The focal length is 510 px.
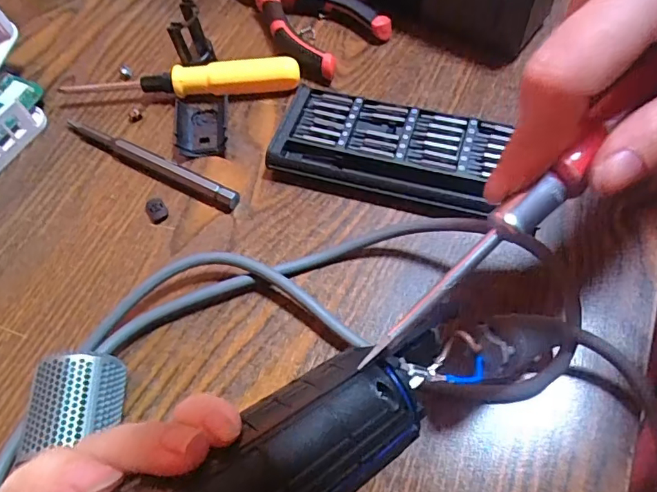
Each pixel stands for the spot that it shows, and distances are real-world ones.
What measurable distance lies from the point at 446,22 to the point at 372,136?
119mm

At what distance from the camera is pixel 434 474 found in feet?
0.724

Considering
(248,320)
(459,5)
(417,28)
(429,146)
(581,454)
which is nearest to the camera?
(581,454)

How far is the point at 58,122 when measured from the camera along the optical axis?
338mm

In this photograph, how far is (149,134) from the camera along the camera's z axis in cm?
32.9

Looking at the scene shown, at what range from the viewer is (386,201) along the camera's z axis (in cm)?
28.9

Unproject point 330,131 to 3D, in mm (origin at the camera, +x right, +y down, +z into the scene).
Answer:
(1, -69, 304)

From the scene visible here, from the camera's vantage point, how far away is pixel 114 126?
0.332m

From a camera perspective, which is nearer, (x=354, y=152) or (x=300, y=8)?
(x=354, y=152)

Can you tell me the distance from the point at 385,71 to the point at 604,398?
0.238 m

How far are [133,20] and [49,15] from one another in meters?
0.068

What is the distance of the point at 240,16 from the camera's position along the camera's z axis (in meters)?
0.381

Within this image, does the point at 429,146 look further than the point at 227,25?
No

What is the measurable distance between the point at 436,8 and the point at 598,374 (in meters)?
0.257

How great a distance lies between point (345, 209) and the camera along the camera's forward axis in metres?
0.292

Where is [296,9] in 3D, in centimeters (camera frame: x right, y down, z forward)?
(-2.4, -17.5, 37.4)

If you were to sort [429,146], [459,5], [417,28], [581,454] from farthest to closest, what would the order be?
[417,28], [459,5], [429,146], [581,454]

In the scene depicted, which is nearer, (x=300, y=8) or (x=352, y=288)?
(x=352, y=288)

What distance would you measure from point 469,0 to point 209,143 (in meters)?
0.194

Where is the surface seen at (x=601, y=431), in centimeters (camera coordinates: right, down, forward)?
(12.0, 8.2, 22.4)

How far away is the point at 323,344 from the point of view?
0.254 metres

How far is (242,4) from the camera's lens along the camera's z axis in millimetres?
389

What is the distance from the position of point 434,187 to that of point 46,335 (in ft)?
0.727
